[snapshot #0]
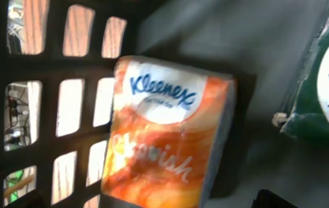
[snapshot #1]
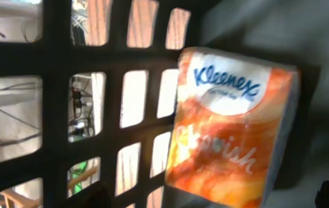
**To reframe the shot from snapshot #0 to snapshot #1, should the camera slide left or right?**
left

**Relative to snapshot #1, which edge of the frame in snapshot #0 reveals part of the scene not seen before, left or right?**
right

